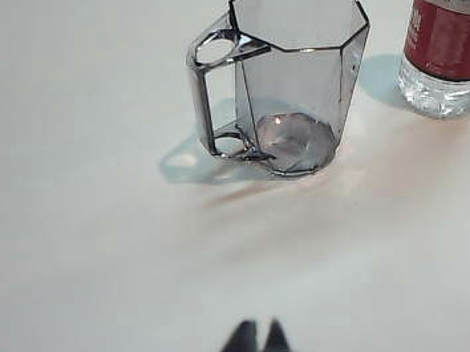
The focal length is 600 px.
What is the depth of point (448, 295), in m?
0.331
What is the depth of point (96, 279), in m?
0.322
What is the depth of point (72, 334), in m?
0.298
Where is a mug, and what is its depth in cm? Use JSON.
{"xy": [290, 76], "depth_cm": 33.0}
